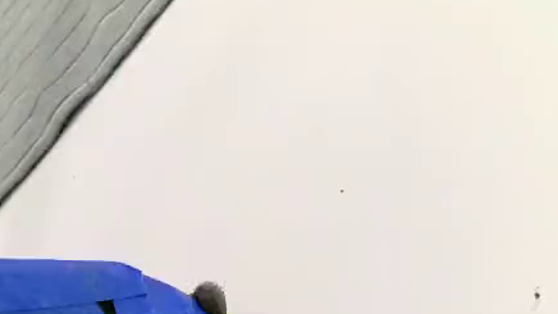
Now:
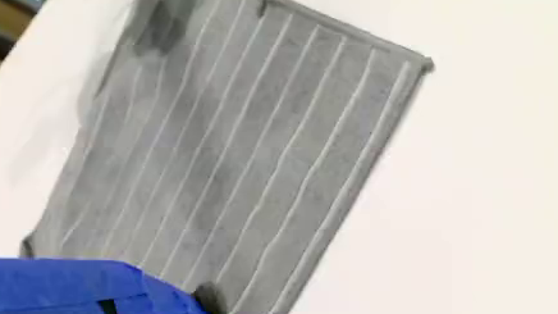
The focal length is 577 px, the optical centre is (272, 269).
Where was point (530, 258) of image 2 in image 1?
[322, 17]
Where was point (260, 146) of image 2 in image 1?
out of view
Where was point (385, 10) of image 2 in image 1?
out of view
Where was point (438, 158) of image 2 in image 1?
out of view
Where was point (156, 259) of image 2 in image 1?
[6, 45]
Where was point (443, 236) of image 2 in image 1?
[257, 4]
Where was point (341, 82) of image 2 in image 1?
out of view
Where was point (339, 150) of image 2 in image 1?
out of view
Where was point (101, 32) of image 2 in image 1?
out of view
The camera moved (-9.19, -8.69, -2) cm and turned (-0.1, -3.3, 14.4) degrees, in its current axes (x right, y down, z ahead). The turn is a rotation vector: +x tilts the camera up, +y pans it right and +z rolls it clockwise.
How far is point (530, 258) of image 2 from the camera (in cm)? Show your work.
In image 1: (322, 17)
Lens distortion: small
Without the rotation = (322, 17) rotated by (0.1, 3.3, -14.4) degrees = (291, 6)
Disparity in y = 6 - 258 = -252 px
Pixels from centre = 6 - 269 = -263 px
Depth = (focal length * move down - pixels from centre * move ahead) / disparity = (577 * (-8.69) - (-263) * (-2)) / (-252) = (-5014.13 - 526) / (-252) = -5540.13 / (-252) = 22.0 cm
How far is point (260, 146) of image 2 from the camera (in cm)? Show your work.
In image 1: out of view, so can't triangulate
Estimated depth ≈ 33.4 cm
